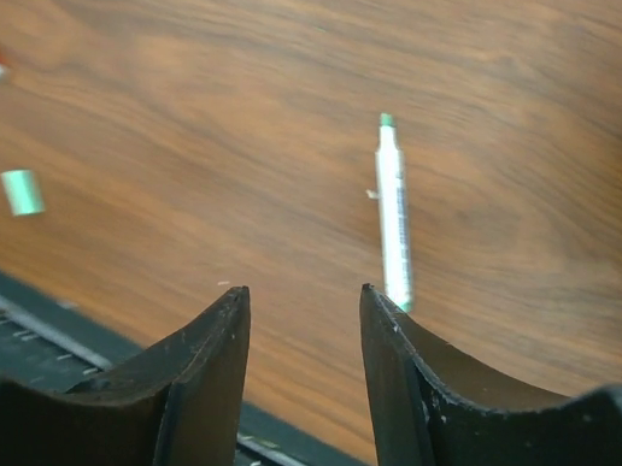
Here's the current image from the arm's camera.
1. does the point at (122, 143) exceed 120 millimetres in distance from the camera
Yes
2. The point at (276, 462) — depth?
320 millimetres
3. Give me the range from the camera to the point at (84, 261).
327 millimetres
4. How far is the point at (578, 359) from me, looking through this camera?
266 millimetres
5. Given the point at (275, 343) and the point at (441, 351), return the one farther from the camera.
The point at (275, 343)
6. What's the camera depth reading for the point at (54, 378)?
346 millimetres
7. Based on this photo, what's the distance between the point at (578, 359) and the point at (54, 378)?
353 millimetres
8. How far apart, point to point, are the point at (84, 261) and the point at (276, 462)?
192 millimetres
